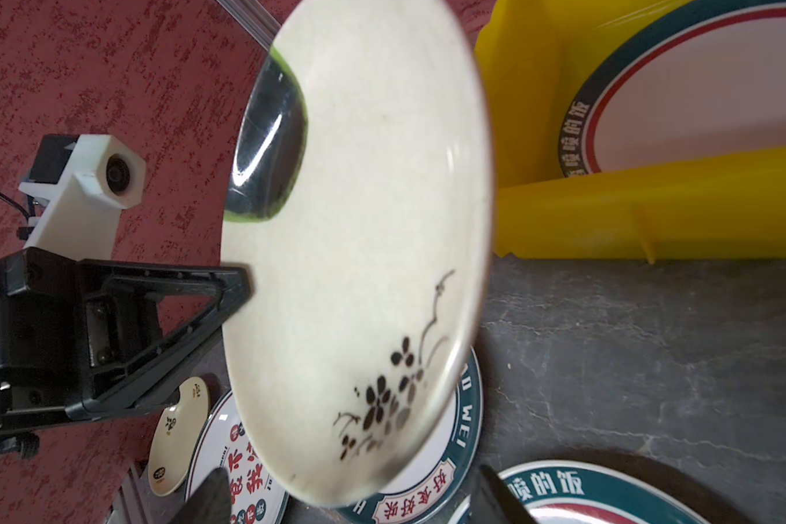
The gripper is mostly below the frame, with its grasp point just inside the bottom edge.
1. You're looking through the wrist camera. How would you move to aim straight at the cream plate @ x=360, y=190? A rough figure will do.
I'd say 0 cm right and 5 cm up.
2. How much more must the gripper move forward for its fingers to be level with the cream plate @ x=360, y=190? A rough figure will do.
6 cm or so.
